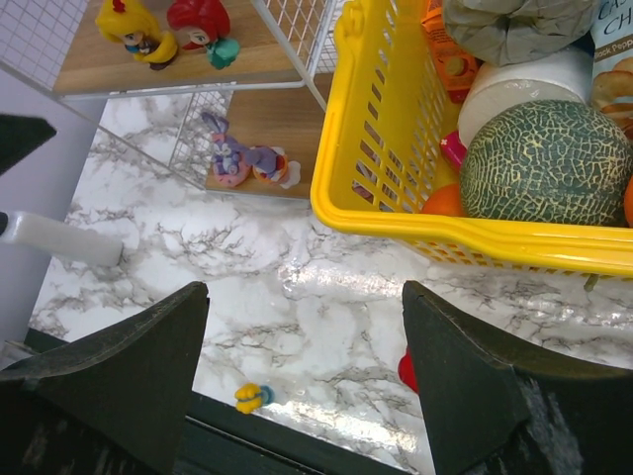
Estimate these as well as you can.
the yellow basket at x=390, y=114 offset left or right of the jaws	right by 6 centimeters
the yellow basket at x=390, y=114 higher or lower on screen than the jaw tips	higher
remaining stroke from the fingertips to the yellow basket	20 centimeters
